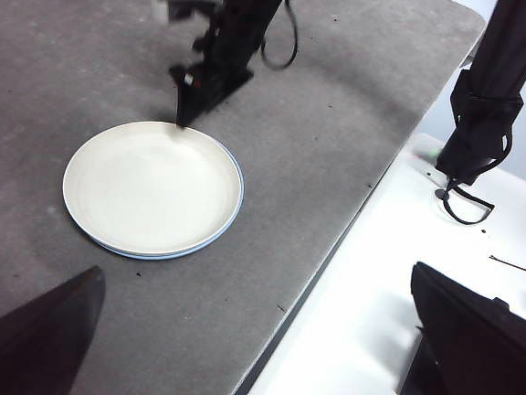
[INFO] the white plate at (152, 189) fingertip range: 42.3 cm
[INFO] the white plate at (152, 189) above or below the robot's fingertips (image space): above
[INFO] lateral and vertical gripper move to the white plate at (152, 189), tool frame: 13.6 cm left and 12.8 cm down
